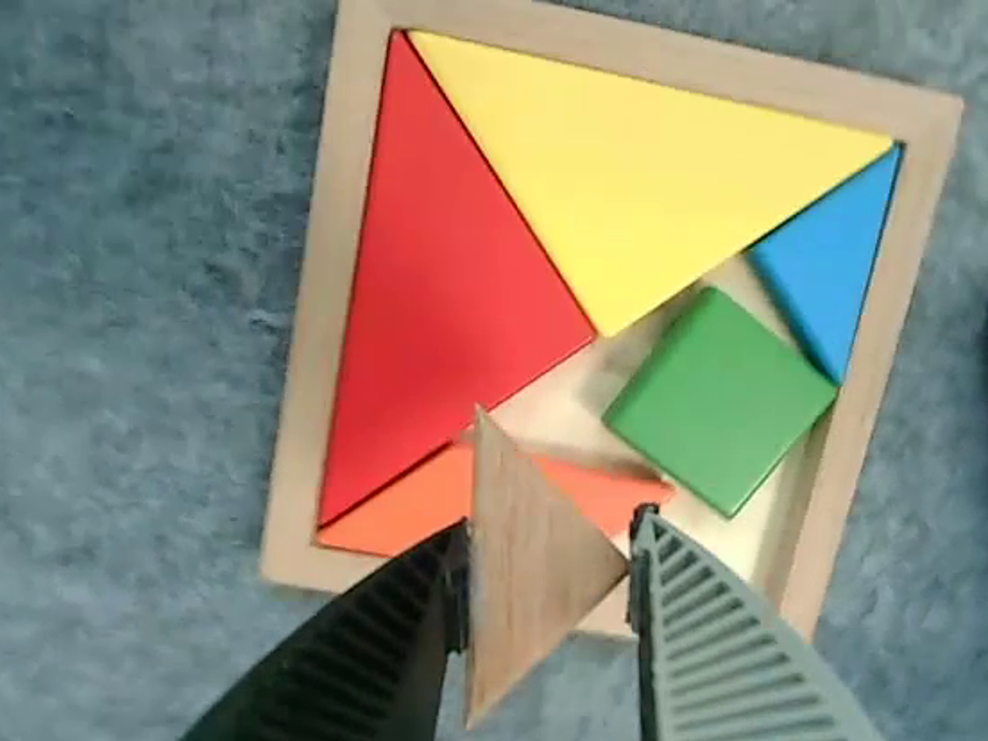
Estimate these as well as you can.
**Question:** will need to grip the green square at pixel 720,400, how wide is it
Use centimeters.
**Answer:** 3.6cm

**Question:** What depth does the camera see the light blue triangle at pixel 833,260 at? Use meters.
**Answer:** 0.163m

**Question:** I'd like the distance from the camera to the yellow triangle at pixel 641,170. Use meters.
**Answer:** 0.156m

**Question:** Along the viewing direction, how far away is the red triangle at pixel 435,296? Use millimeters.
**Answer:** 157mm

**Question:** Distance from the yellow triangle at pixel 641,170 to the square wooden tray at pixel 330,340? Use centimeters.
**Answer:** 6.9cm

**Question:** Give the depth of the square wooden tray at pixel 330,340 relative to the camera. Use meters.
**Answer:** 0.159m

